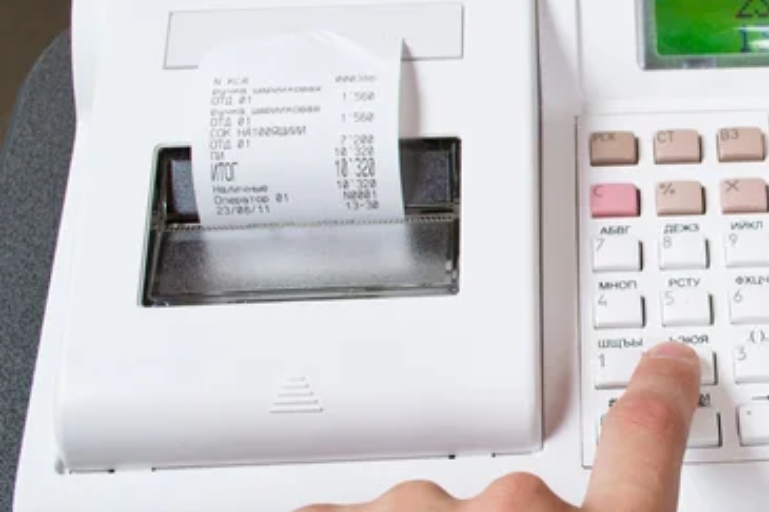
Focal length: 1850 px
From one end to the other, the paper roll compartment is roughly 0.088 m.
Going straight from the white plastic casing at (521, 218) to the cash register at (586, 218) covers 0.026 m.
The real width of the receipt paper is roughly 0.059 m.
